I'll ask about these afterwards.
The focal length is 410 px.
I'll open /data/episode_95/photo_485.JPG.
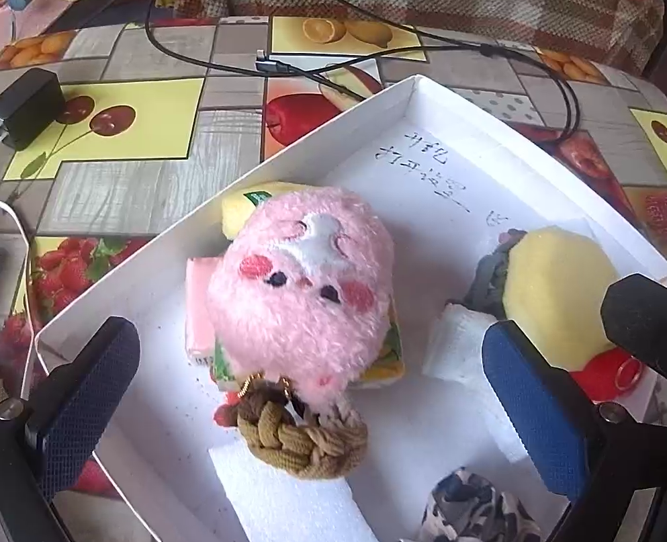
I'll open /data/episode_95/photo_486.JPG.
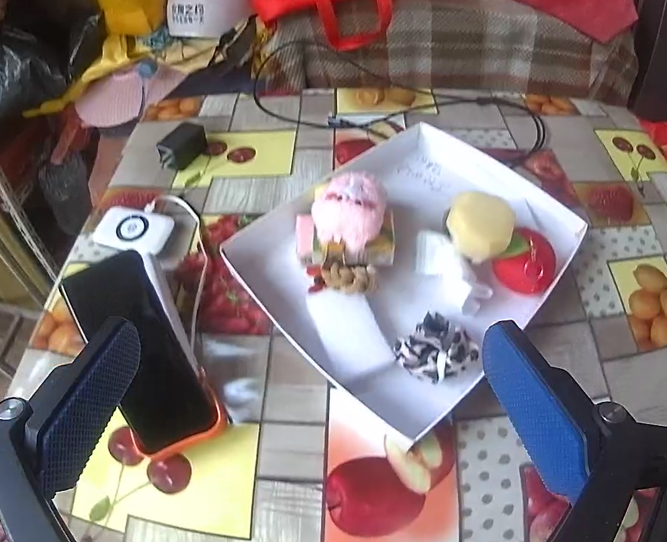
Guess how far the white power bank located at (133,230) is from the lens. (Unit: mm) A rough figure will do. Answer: 431mm.
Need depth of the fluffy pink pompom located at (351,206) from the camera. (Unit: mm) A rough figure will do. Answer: 332mm.
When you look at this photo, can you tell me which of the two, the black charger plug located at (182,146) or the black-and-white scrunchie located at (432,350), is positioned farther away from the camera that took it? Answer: The black charger plug.
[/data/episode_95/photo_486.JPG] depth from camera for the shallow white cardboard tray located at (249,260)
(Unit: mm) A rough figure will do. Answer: 414mm.
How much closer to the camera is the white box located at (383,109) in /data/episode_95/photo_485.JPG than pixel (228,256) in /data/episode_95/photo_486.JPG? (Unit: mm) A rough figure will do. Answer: 124mm.
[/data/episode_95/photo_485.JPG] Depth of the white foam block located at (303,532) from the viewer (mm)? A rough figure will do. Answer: 150mm.
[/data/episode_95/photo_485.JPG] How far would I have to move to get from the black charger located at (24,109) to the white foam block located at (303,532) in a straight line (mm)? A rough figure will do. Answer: 339mm.
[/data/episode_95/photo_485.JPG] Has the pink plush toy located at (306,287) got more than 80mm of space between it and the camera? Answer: Yes.
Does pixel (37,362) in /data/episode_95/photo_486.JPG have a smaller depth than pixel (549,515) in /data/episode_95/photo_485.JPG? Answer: No.
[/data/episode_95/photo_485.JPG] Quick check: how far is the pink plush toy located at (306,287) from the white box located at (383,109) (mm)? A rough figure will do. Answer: 192mm.
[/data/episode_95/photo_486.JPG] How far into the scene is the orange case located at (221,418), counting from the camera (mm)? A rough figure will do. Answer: 306mm.
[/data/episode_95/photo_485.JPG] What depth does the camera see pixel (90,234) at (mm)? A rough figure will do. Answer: 230mm.
